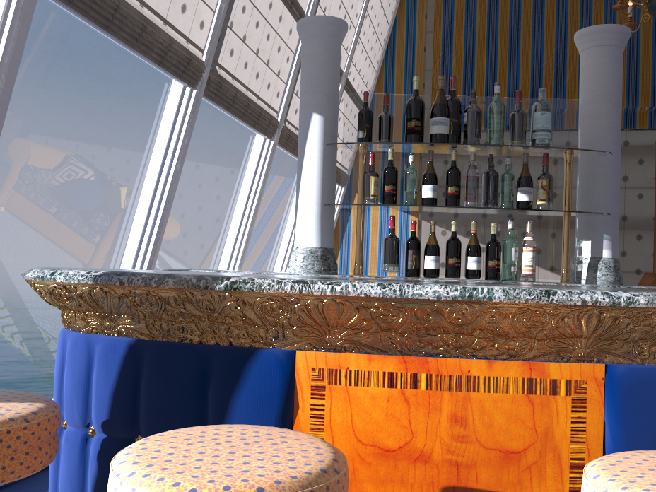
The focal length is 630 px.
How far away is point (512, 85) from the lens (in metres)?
7.69

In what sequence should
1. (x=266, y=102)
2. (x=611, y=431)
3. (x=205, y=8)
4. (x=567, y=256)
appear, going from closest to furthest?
(x=611, y=431) < (x=567, y=256) < (x=205, y=8) < (x=266, y=102)

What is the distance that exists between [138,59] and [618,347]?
2673 centimetres

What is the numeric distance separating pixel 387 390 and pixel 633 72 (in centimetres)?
729

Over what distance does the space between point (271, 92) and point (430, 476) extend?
407 cm

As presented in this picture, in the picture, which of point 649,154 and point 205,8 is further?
point 649,154

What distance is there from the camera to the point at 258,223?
1121 inches

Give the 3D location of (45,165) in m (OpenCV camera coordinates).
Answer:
(-10.33, -2.93, 23.06)

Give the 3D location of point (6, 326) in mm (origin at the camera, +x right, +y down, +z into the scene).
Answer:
(-11355, 2837, 22251)

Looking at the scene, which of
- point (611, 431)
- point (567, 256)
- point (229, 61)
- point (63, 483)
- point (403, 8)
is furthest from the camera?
point (403, 8)

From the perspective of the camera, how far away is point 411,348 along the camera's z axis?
141 cm

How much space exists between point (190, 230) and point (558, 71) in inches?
822

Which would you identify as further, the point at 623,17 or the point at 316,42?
the point at 623,17

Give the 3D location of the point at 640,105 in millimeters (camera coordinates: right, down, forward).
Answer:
(3674, -1648, 7344)

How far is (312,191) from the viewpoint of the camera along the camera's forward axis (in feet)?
8.97

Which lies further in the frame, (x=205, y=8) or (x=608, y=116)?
(x=205, y=8)

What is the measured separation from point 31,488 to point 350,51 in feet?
17.1

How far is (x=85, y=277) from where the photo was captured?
1523mm

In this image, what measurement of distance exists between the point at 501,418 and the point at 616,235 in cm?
163

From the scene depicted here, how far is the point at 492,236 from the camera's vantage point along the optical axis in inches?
104

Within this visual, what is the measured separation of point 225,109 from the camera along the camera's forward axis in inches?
169

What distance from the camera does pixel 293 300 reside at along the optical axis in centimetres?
139

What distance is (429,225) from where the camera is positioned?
2769mm
